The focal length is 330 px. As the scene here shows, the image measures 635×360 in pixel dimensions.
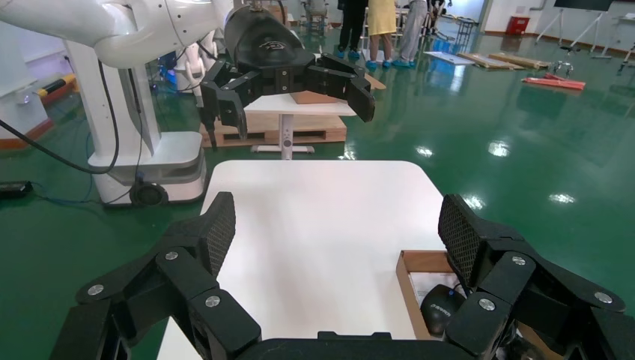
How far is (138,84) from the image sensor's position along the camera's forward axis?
1385mm

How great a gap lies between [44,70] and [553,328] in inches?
157.62

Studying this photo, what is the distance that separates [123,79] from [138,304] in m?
1.515

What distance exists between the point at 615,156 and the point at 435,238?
2.775 metres

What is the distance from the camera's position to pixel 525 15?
5800 millimetres

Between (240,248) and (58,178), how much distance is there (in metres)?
2.136

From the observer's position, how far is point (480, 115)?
123.59 inches

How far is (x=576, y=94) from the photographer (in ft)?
11.781

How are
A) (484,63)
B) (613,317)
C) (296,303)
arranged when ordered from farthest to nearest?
(484,63)
(296,303)
(613,317)

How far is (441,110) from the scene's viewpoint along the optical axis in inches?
127.57

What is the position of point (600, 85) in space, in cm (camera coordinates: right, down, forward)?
(329.8, -114.3, 378.9)

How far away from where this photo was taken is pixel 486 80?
3.987 metres

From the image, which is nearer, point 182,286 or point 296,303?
point 182,286

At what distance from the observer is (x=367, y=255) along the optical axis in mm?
616

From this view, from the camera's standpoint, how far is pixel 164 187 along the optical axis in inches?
69.27

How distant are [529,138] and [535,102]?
37.98 inches

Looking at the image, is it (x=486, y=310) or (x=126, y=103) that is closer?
(x=486, y=310)

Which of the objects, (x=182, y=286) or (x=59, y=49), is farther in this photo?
(x=59, y=49)

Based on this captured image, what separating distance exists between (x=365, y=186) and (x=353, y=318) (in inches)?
14.25

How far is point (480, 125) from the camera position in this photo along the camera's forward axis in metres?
2.952

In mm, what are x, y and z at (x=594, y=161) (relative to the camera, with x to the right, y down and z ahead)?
(2071, -165, 2437)

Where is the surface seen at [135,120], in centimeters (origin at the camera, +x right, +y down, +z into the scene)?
(-81.2, -27.9, 143.6)

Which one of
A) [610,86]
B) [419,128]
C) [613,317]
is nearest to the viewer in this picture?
[613,317]
